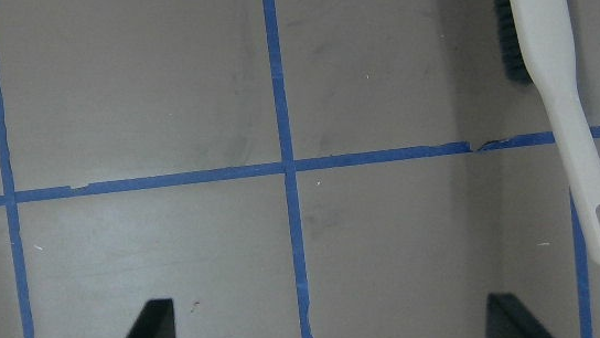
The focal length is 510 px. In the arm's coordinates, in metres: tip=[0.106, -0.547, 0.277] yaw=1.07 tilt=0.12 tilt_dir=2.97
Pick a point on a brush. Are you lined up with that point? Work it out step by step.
Brush: pixel (536, 40)
Where the gripper would land: (318, 196)
Error right in the image ≈ 0.162 m
Error up in the image ≈ 0.119 m
Image right, in the arm's axes = (cos(yaw), sin(yaw)) = (cos(1.07), sin(1.07)) = (0.480, 0.877)
Image up, in the arm's axes = (-sin(yaw), cos(yaw)) = (-0.877, 0.480)
Move = error right × image right + error up × image up = 0.162 × (0.480, 0.877) + 0.119 × (-0.877, 0.480) = (-0.027, 0.199) m
New position = tip + move = (0.106, -0.547) + (-0.027, 0.199) = (0.079, -0.348) m
Distance to move = √((-0.027)² + 0.199²) = 0.201 m
Lined up (within 0.02 m)? 0.201 ≥ 0.02, so no
